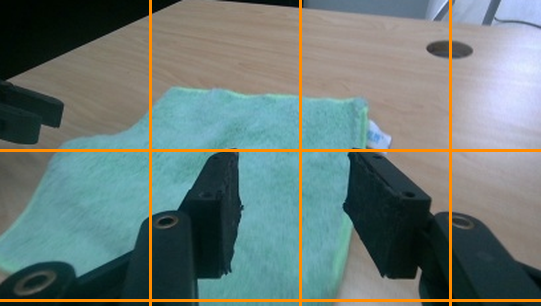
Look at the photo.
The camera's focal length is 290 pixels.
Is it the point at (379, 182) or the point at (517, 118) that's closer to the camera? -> point at (379, 182)
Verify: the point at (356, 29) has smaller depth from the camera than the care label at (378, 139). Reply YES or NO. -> NO
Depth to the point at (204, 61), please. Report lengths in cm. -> 40.2
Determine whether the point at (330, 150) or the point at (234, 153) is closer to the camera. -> point at (234, 153)
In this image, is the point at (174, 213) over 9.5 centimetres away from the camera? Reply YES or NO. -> NO
